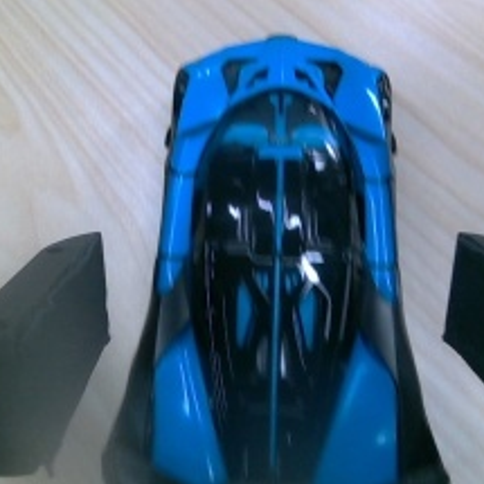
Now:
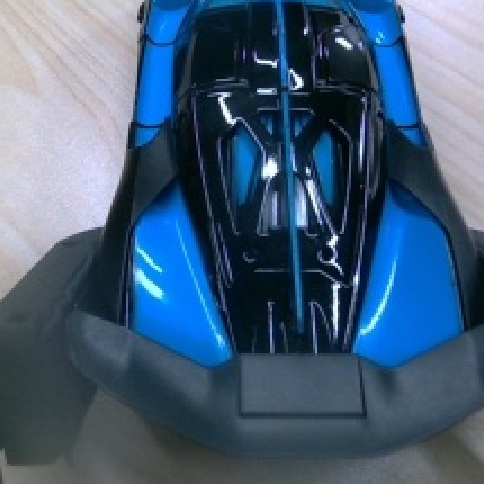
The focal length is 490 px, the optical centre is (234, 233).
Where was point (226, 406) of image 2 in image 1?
out of view
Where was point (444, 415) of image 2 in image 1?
out of view
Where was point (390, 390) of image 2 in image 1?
out of view
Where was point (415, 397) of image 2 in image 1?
out of view
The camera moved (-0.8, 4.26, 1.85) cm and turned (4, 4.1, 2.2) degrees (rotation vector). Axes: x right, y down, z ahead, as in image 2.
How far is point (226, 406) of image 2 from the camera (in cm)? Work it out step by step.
Same point in image 1: out of view, so can't triangulate
Estimated depth ≈ 5.7 cm
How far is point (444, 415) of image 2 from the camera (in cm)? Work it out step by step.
Same point in image 1: out of view, so can't triangulate
Estimated depth ≈ 5.8 cm
